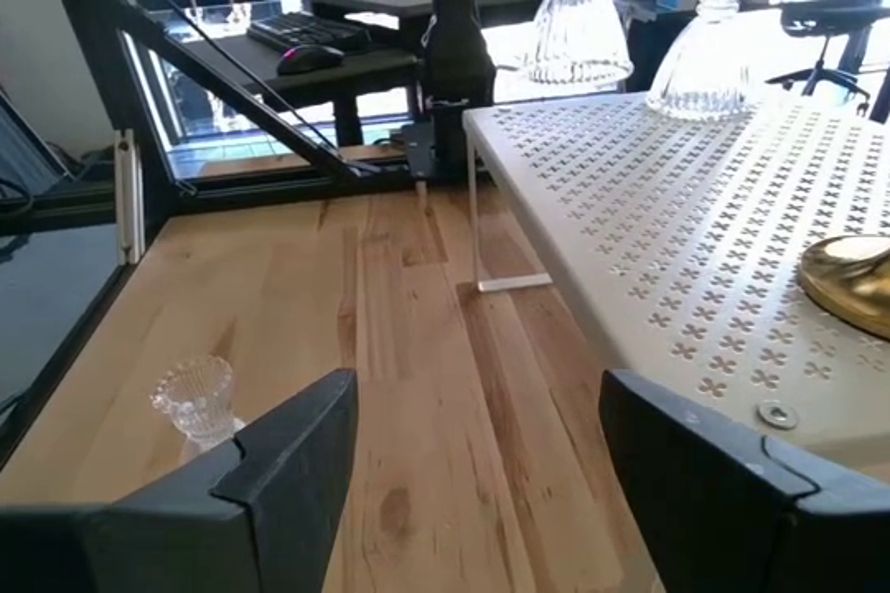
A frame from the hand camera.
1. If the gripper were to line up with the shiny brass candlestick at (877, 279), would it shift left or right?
Right
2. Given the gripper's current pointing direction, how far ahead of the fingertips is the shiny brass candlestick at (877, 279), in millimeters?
69 mm
